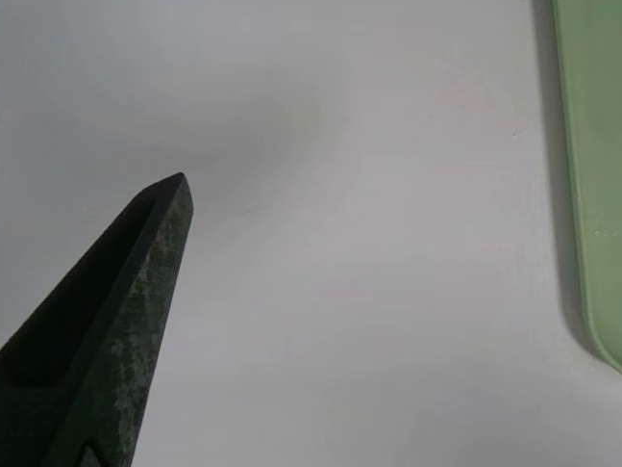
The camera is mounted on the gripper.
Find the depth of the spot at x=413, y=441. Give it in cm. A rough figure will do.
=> about 29cm
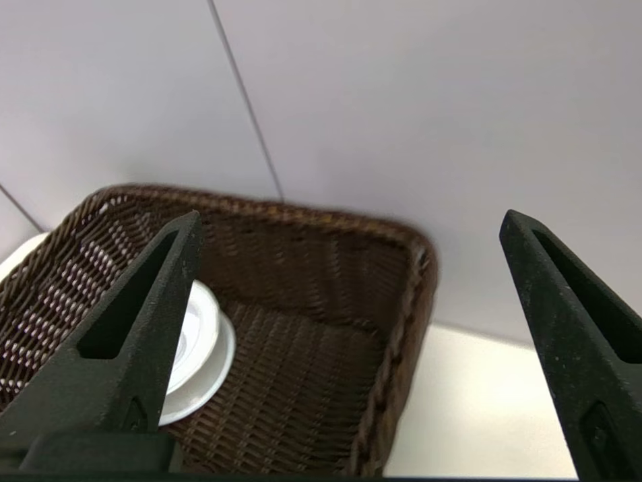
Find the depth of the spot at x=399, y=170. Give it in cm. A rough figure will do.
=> about 25cm
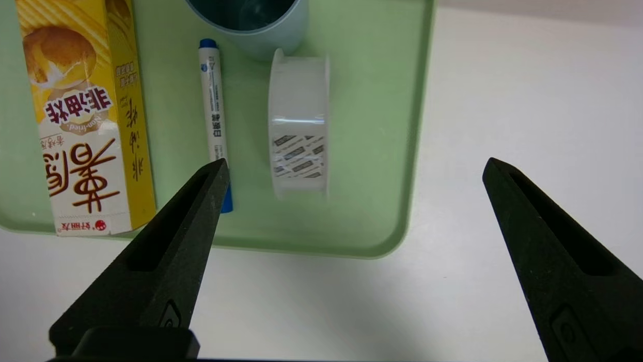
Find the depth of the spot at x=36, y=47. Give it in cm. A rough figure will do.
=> about 23cm
